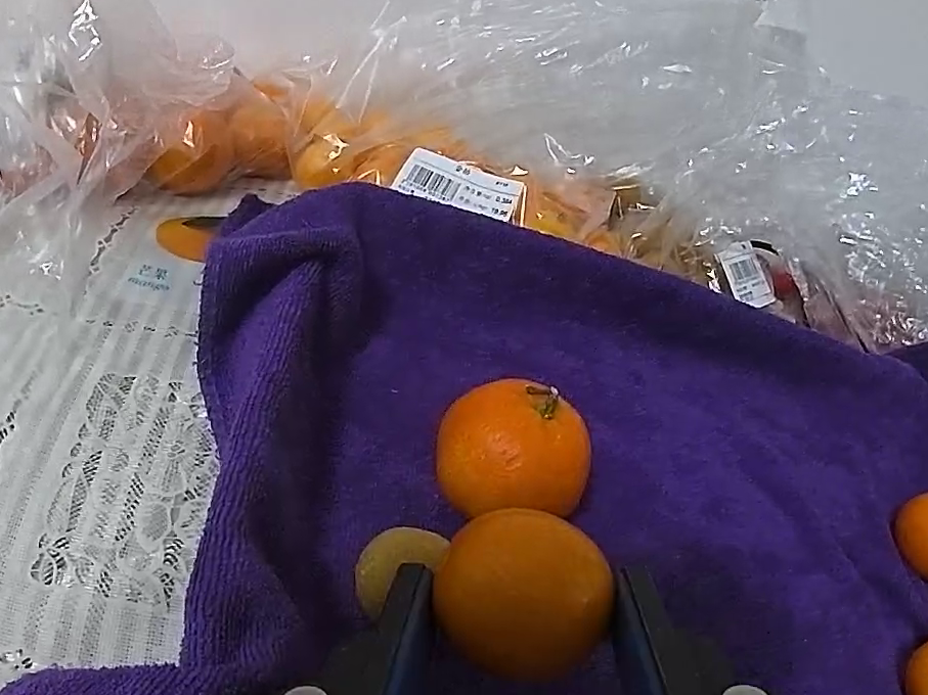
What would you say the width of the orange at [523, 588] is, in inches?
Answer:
1.2 inches
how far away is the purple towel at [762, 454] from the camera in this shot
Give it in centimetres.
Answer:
25.3 centimetres
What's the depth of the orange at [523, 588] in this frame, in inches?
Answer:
4.2 inches
